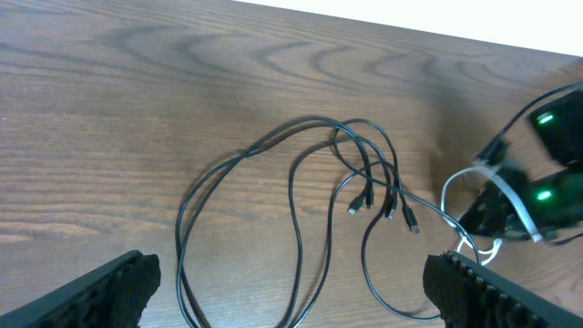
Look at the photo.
Depth to the surface at (123, 224), please. (Unit: meters) Tell me briefly.
=> Roughly 0.335 m from the viewpoint.
What's the camera's distance to the surface at (22, 108), in meters? Answer in a sentence.
=> It's roughly 0.336 m from the lens.
distance from camera to the surface at (282, 261), in meters? Answer in a sentence.
=> It's 0.381 m away.
nearer the camera? the surface at (352, 172) or the surface at (563, 222)
Tell me briefly.
=> Going with the surface at (563, 222).
